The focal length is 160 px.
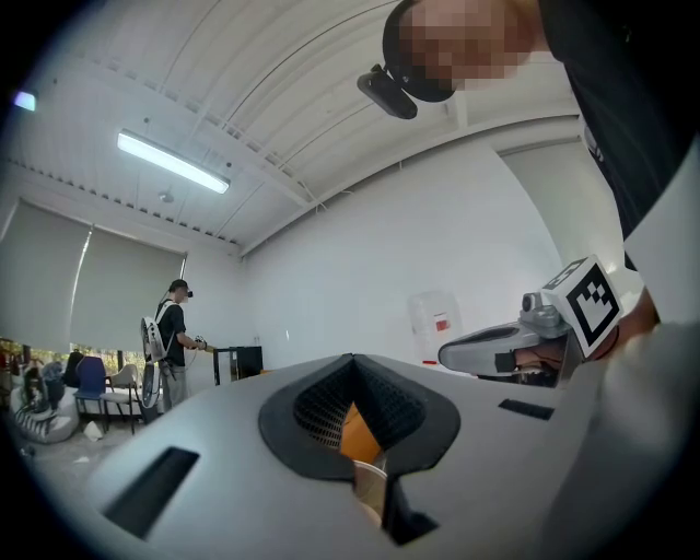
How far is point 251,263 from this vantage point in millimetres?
3005

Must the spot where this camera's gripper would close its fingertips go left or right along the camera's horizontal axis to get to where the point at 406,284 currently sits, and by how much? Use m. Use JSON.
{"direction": "right", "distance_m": 0.497}

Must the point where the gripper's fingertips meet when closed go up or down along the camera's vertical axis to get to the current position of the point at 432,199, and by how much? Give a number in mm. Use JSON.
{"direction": "up", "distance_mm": 833}

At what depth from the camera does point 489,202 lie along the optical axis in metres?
1.154

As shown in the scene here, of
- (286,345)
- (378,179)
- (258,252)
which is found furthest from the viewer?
(258,252)

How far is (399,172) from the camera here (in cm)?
169.4

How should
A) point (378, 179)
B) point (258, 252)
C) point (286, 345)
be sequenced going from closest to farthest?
point (378, 179), point (286, 345), point (258, 252)

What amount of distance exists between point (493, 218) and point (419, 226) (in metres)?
0.686

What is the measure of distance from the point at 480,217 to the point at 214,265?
13.235ft

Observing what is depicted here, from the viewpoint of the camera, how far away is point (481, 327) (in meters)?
1.055

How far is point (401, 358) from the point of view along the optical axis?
1.320m

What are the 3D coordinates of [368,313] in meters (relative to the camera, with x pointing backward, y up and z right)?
(-1.578, -0.342, 0.173)

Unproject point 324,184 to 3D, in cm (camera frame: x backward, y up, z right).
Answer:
(-199.7, 124.5, -34.2)

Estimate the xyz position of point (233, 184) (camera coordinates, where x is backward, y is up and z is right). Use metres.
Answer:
(-1.703, 1.219, -1.509)

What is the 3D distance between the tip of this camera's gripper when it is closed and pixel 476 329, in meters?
1.416

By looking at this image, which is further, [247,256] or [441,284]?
[247,256]

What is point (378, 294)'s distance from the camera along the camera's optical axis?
1.558 meters

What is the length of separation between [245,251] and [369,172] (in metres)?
2.717

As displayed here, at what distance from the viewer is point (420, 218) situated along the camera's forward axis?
1.480m

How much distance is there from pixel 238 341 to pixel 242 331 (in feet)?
0.658

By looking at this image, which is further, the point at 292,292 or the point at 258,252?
the point at 258,252

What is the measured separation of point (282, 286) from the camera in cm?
232.7

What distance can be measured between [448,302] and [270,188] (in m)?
2.418

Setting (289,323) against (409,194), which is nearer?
(409,194)

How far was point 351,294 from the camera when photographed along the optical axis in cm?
170.8

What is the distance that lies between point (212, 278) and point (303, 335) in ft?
7.223

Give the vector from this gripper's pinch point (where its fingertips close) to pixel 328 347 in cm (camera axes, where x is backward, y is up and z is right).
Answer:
(-161.8, -70.7, -24.5)
